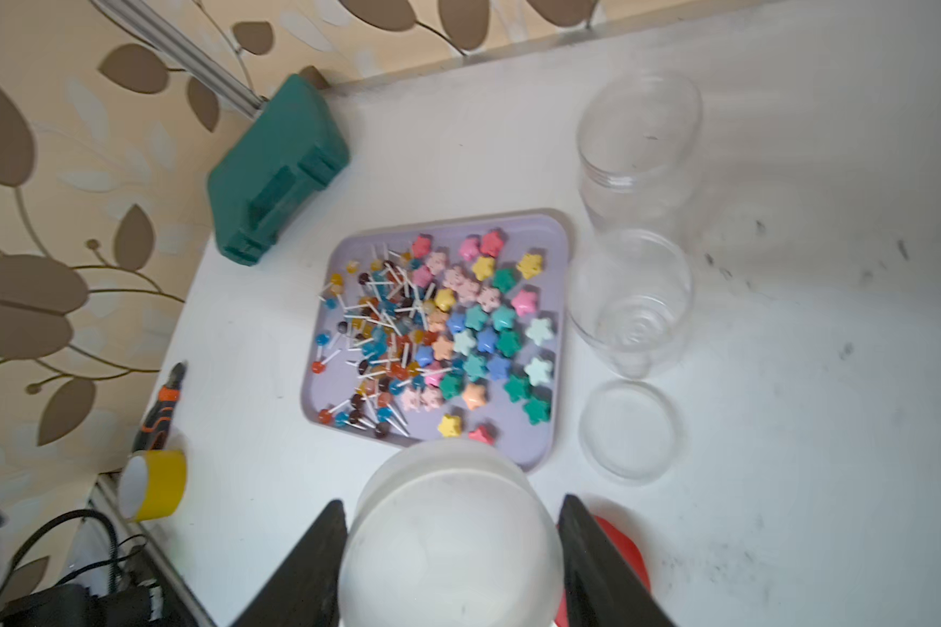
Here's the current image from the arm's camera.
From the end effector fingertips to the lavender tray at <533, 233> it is 29.7cm.
